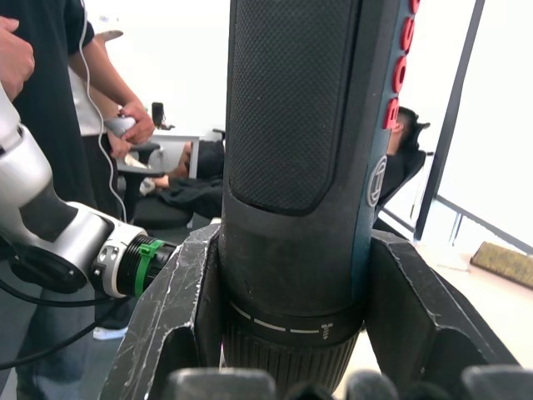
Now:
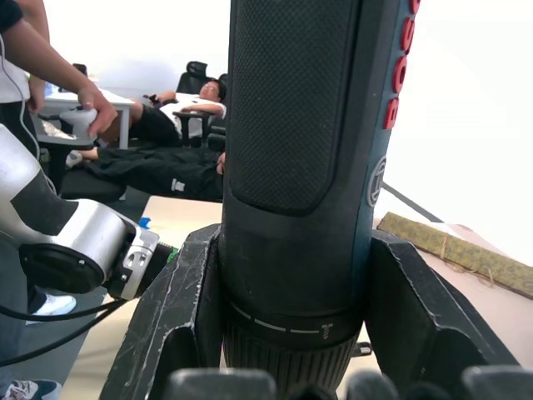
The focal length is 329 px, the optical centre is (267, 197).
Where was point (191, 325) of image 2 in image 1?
on the gripper
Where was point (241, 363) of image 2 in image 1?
on the gripper
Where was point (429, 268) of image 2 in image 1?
on the gripper
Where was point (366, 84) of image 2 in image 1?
on the gripper
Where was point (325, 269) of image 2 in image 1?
on the gripper
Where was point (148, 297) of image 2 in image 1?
on the gripper
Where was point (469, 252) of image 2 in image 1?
out of view
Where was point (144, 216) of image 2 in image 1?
hidden
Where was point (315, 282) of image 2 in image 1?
on the gripper
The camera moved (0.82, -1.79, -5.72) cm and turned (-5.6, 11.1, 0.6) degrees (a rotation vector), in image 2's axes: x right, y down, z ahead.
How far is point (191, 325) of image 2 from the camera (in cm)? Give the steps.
Match in image 1: it moves with the camera, so can't triangulate
Depth ~ 5.7 cm
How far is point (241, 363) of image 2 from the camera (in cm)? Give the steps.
Match in image 1: it moves with the camera, so can't triangulate
Depth ~ 8.5 cm
